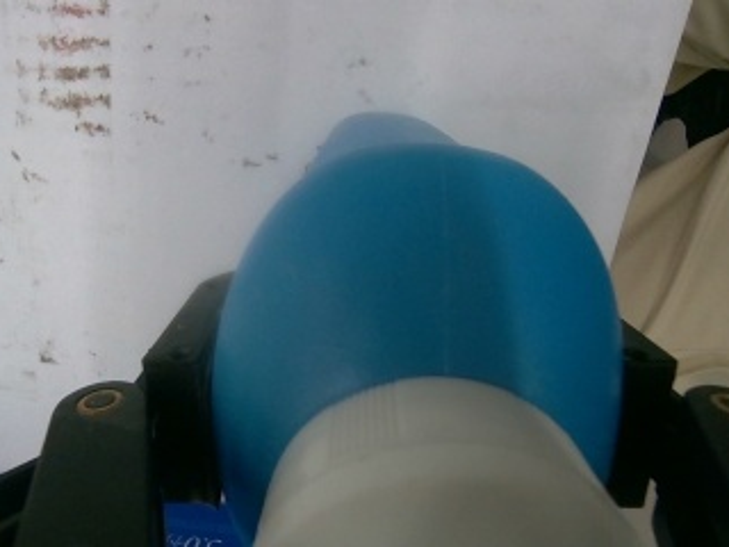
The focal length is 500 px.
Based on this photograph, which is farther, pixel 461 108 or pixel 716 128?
pixel 716 128

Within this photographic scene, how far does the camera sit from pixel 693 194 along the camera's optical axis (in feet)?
1.188

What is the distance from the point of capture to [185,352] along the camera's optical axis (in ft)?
0.258

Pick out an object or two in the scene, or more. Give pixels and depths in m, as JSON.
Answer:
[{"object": "blue bottle", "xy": [422, 317], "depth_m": 0.071}]

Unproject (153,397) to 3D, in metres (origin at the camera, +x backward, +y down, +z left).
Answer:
(-0.075, 0.019, 0.033)

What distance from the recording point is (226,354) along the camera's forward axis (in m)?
0.076

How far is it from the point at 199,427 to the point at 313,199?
0.040 meters

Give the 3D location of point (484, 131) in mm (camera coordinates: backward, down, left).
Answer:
(-210, -60, -50)

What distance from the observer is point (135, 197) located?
0.214 meters

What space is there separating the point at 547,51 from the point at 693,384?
10.35 inches

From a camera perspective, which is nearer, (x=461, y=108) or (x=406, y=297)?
(x=406, y=297)

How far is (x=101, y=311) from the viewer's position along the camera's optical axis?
230 millimetres

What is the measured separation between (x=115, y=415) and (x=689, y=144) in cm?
50.5

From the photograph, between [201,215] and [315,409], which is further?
[201,215]

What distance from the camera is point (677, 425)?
7.6cm

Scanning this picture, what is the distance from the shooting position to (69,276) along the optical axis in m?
0.224

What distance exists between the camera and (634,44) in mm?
202

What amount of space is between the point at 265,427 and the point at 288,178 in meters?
0.156
